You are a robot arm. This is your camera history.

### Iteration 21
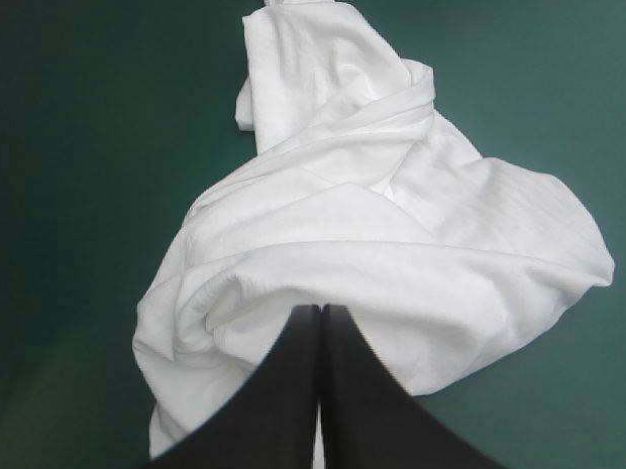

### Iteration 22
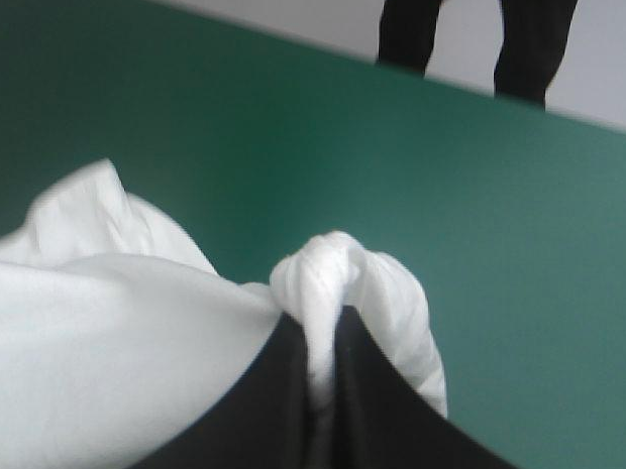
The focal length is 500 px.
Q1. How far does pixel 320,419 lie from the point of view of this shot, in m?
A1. 0.097

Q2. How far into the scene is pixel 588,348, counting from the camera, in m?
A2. 0.473

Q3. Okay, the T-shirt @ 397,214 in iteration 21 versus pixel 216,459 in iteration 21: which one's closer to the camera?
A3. pixel 216,459 in iteration 21

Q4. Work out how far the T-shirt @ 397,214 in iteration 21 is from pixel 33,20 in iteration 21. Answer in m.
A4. 0.337

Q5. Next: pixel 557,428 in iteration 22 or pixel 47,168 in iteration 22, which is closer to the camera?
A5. pixel 557,428 in iteration 22

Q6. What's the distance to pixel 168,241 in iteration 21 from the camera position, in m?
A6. 0.330

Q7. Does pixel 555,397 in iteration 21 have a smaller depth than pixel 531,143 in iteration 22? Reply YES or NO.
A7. YES

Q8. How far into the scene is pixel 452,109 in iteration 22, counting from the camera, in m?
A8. 0.601

